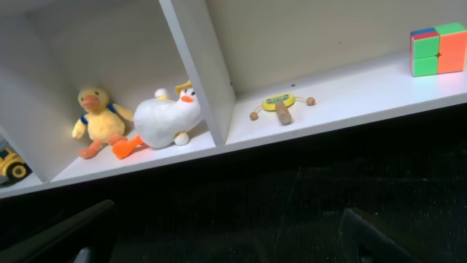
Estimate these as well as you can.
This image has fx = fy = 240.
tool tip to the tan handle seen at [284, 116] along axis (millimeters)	232
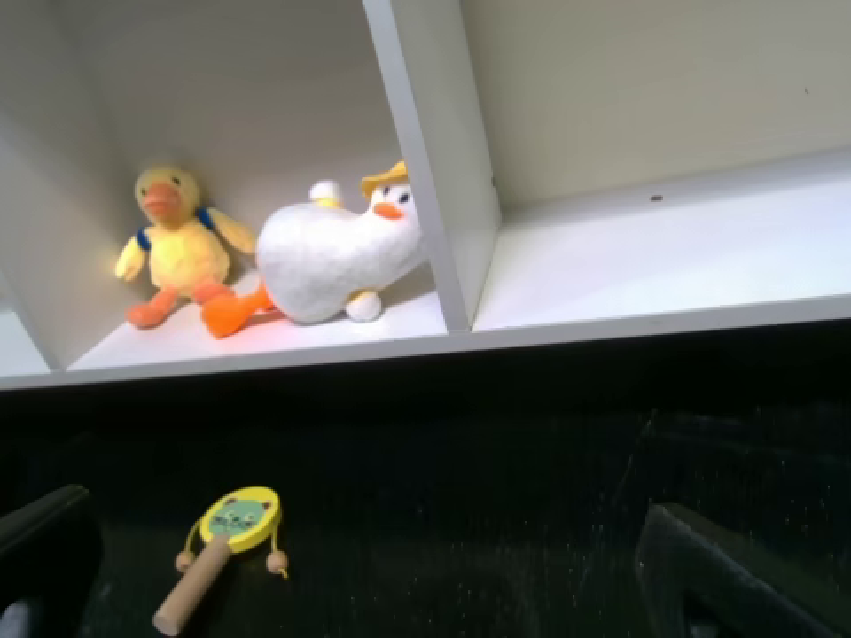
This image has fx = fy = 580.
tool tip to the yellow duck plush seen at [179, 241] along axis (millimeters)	368
